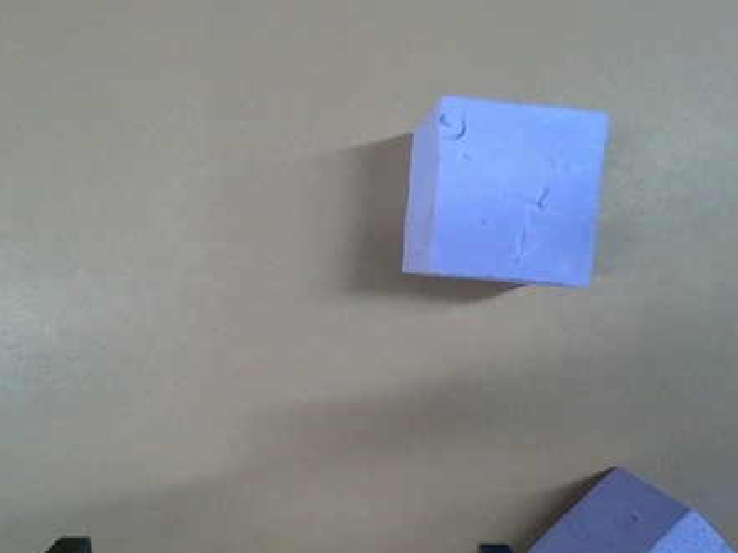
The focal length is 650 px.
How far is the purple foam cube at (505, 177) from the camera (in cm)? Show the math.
Physical size ≈ 6.2 cm
Edges: (494, 280), (513, 104)
Size in the image = √((513 - 494)² + (280 - 104)²) = 177 px
Depth = focal length · physical size / size in the image = 650 · 6.2 / 177 = 22.8 cm
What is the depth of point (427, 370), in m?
0.291
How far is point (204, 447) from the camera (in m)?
0.289
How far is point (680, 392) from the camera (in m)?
0.297
